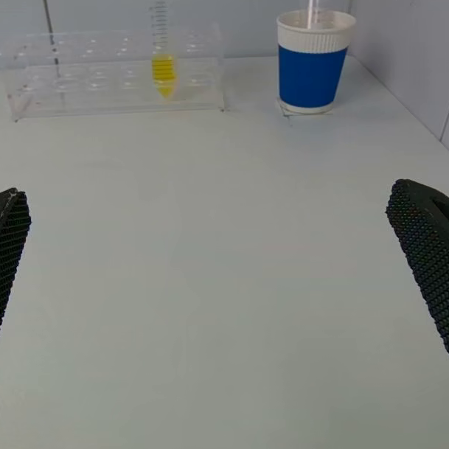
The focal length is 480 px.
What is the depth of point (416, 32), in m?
0.487
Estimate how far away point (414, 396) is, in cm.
24.3
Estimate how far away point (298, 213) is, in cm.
37.3
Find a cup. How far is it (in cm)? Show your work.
Position in the image: (313, 42)
Edges: (316, 12), (316, 113)
Apparent size = 113 - 12 = 101 px
Real size ≈ 10.5 cm
Depth = focal length * real size / apparent size = 480 * 10.5 / 101 = 49.9 cm
